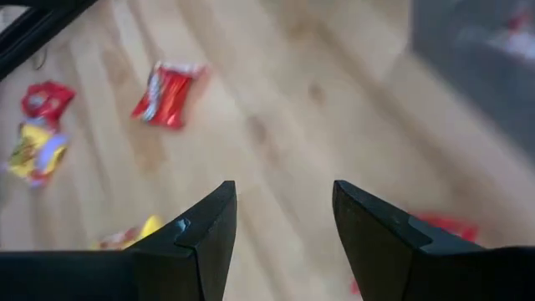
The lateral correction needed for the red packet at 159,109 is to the left.
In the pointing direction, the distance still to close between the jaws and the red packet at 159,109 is 0.205 m.
